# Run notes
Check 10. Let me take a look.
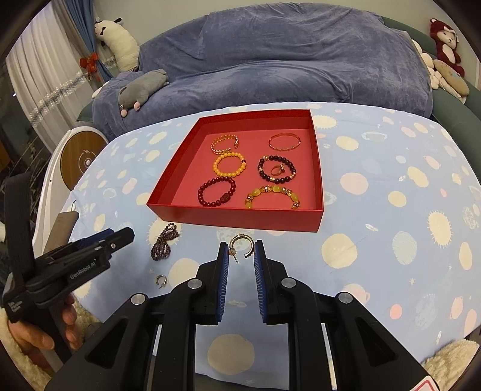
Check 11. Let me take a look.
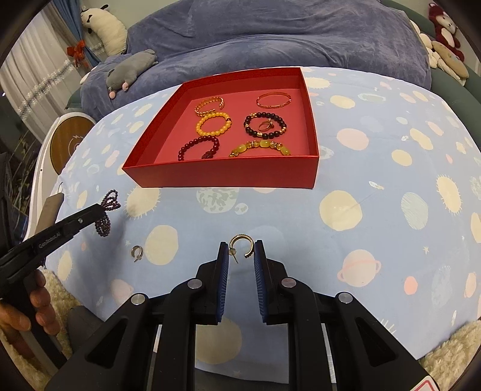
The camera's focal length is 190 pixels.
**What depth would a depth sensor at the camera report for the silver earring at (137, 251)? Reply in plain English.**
That's 7.8 inches.

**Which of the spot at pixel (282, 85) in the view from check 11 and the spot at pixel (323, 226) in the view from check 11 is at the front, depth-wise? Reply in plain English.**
The spot at pixel (323, 226) in the view from check 11 is nearer the lens.

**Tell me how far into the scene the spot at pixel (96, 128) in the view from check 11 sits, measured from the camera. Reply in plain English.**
That's 20.0 inches.

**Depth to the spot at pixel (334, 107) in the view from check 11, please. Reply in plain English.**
The spot at pixel (334, 107) in the view from check 11 sits about 10.1 inches away.

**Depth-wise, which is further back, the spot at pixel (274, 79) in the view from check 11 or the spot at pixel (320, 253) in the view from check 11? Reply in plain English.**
The spot at pixel (274, 79) in the view from check 11 is further away.

